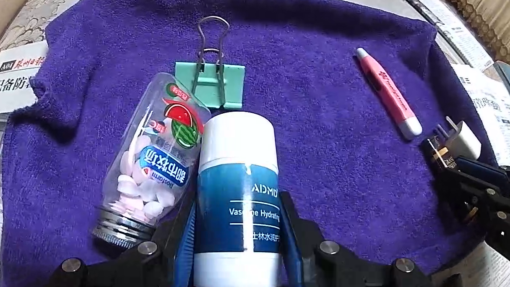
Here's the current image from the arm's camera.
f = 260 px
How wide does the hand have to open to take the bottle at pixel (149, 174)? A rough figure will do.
About 0.03 metres.
